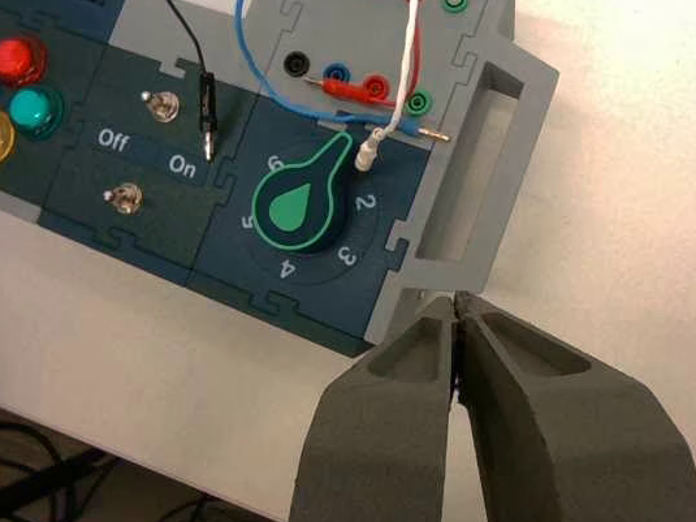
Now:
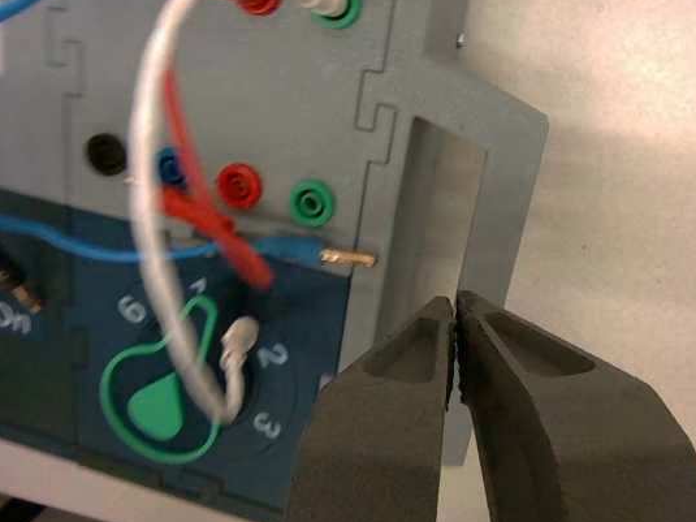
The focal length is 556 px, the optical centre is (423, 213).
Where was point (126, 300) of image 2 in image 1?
[274, 157]
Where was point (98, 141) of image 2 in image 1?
[293, 55]
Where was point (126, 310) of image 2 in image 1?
[272, 164]
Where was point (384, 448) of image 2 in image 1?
on the gripper
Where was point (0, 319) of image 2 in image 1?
[176, 166]
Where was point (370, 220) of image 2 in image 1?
[450, 116]
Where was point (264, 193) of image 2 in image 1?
[390, 93]
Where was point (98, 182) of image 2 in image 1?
[286, 80]
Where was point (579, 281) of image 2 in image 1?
[563, 246]
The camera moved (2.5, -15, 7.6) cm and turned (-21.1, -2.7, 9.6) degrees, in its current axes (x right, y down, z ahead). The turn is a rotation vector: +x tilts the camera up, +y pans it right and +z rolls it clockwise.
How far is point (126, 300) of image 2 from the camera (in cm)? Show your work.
Same point in image 1: (274, 157)
Lens distortion: small
Without the rotation = (274, 157) rotated by (21.1, 2.7, -9.6) degrees = (262, -38)
Shift in y = -38 - 300 = -338 px
Pixels from centre = -38 - 213 = -251 px
Depth = (focal length * move down - pixels from centre * move ahead) / shift = (556 * (-15) - (-251) * 7.6) / (-338) = (-8340 - (-1907.6)) / (-338) = -6432.4 / (-338) = 19.0 cm
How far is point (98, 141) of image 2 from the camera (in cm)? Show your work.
Same point in image 1: (293, 55)
Lens distortion: small
Without the rotation = (293, 55) rotated by (21.1, 2.7, -9.6) degrees = (250, -171)
Shift in y = -171 - 141 = -312 px
Pixels from centre = -171 - 213 = -384 px
Depth = (focal length * move down - pixels from centre * move ahead) / shift = (556 * (-15) - (-384) * 7.6) / (-312) = (-8340 - (-2918.4)) / (-312) = -5421.6 / (-312) = 17.4 cm
